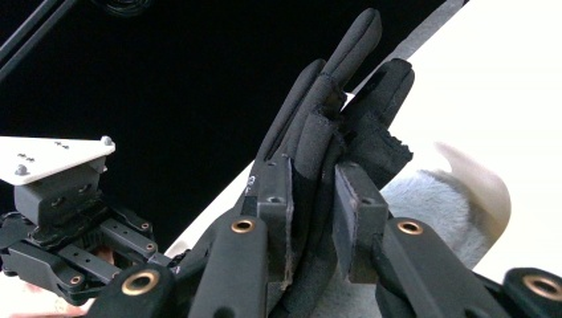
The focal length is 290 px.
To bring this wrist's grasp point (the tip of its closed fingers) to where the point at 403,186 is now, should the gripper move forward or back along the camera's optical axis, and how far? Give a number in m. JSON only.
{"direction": "forward", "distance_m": 0.114}

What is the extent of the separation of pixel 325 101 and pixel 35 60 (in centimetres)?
84.3

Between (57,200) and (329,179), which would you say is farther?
(57,200)

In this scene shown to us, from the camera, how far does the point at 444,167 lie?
0.719ft

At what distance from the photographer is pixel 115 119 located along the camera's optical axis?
807mm

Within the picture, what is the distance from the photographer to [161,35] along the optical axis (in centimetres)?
75.9

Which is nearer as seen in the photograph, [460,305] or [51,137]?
[460,305]

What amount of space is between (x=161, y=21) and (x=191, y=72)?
14.7 centimetres

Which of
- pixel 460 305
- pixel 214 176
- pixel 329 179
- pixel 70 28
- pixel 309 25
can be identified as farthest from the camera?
pixel 214 176

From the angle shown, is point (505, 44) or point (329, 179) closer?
point (329, 179)

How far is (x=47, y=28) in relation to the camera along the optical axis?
2.086 feet

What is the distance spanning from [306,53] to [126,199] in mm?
752

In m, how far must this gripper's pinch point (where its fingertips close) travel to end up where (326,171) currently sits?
0.018

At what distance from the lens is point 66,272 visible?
183mm

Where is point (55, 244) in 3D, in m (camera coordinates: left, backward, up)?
(0.155, -0.197, -0.059)

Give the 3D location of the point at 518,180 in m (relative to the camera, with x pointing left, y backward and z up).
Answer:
(-0.196, -0.235, -0.018)

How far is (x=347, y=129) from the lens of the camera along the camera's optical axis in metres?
0.111

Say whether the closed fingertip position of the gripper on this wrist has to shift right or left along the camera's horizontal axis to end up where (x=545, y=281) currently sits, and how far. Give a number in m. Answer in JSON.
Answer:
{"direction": "right", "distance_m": 0.042}

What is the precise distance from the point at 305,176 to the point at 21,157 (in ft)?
0.653

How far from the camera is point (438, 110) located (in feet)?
1.049

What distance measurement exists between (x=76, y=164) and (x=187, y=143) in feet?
2.434

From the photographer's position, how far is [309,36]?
91.5 cm

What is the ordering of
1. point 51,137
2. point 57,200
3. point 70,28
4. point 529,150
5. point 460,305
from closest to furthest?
point 460,305
point 57,200
point 529,150
point 70,28
point 51,137

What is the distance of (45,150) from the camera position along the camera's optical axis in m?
0.196

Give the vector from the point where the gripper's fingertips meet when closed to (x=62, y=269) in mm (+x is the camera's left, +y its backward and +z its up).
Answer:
(148, -71, -64)

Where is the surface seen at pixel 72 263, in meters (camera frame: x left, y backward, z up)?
(0.141, -0.193, -0.070)

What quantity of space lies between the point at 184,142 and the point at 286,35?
1.518 feet
